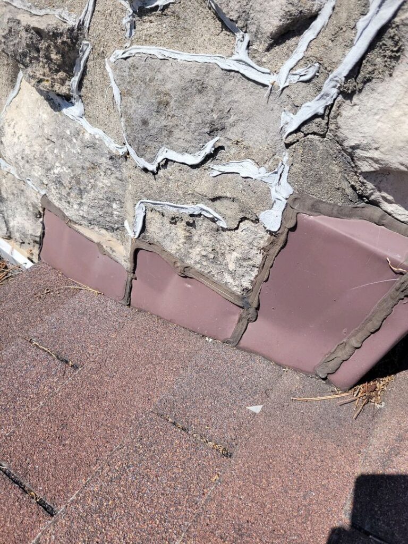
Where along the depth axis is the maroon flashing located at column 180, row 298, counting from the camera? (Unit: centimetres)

76.3 centimetres

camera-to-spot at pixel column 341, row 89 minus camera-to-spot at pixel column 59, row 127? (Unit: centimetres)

-20.6 centimetres

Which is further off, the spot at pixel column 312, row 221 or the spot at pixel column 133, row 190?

the spot at pixel column 133, row 190

